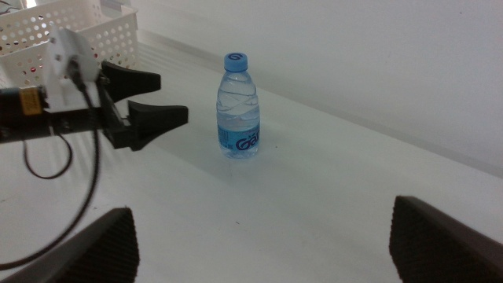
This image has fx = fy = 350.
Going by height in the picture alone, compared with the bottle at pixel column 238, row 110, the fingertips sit lower.
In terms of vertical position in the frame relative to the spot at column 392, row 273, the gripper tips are further up.
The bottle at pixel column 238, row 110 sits 400 mm from the gripper's fingertips.
